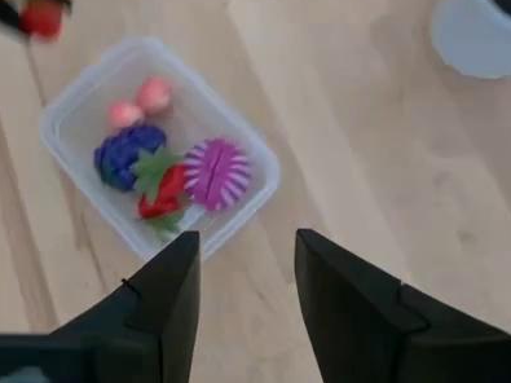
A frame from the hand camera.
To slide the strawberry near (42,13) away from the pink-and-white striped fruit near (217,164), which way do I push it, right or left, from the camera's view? left
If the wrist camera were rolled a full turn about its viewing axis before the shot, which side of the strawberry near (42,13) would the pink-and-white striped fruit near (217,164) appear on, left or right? right
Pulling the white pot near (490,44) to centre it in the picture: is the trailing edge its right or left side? right
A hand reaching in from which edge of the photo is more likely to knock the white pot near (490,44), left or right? right
